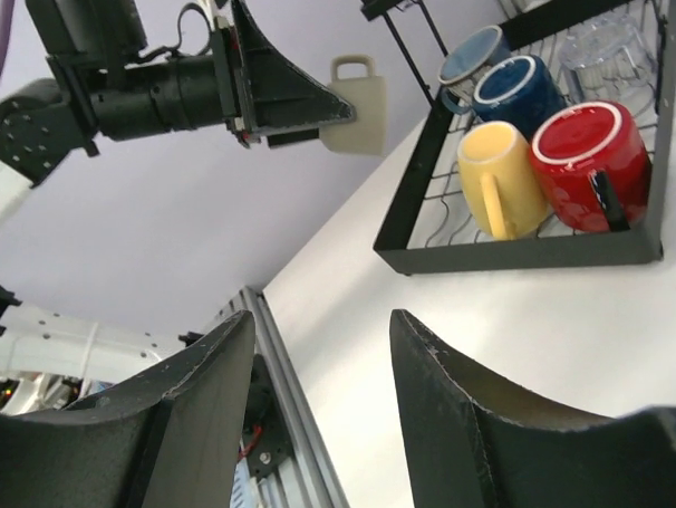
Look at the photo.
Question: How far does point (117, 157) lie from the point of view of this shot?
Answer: 0.690 metres

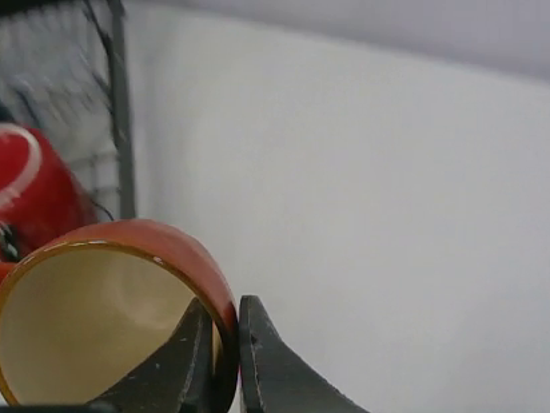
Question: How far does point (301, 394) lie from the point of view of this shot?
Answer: 0.081 metres

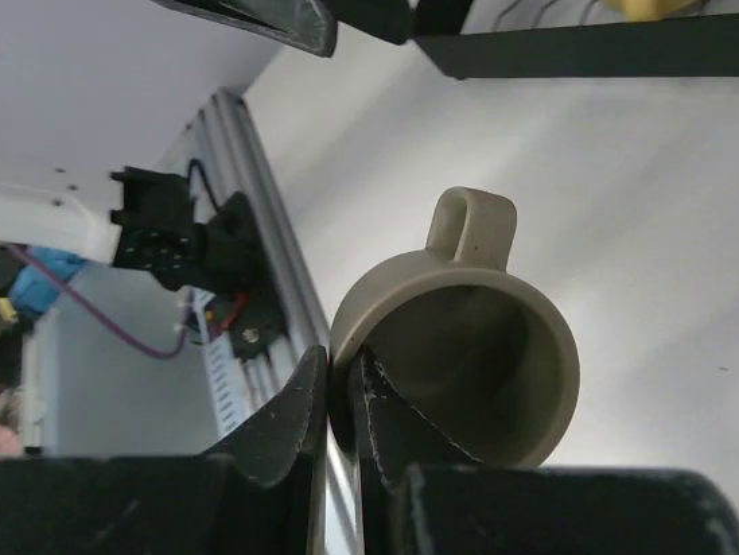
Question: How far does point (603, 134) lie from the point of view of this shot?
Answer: 0.346 metres

